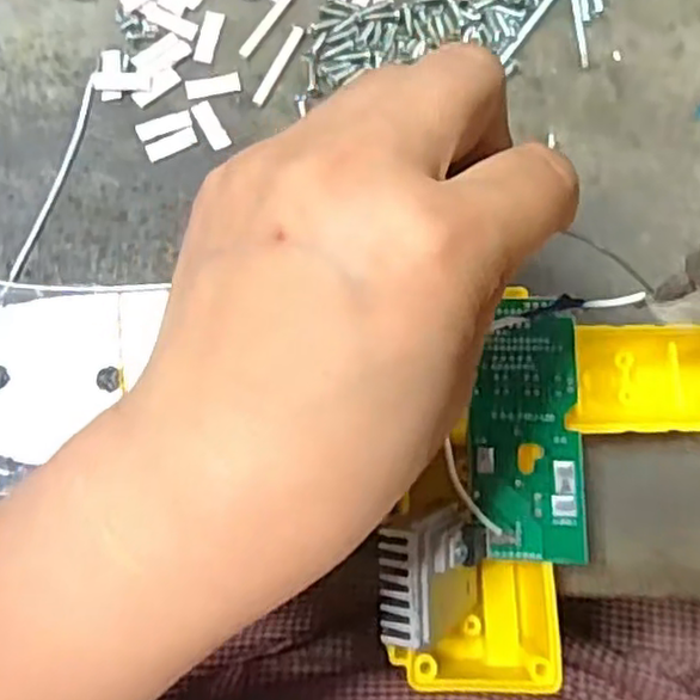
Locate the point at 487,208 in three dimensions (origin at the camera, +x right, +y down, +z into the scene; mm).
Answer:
(25, -27, 142)

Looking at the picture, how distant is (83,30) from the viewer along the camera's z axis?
0.281 m

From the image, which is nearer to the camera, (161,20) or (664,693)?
(161,20)

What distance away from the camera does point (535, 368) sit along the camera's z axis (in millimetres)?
247

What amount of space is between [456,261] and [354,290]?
1.9 cm

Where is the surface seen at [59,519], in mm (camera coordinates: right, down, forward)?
(-61, 34, 167)

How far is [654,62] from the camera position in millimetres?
299

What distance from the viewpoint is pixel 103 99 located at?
0.911ft

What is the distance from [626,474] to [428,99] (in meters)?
0.178

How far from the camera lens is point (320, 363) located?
0.463 feet

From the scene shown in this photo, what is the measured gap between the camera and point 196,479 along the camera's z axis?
0.153 metres

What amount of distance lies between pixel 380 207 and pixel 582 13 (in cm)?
21.2

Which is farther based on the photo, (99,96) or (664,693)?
(664,693)

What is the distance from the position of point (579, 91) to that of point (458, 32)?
0.174 feet

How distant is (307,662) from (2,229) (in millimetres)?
266

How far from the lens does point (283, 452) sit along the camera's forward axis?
5.78 inches

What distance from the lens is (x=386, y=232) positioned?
13.6 cm

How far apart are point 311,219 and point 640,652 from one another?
0.377 metres

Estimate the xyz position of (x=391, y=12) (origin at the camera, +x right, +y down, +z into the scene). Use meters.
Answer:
(0.017, -0.136, 0.289)

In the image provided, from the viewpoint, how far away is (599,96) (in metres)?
0.296
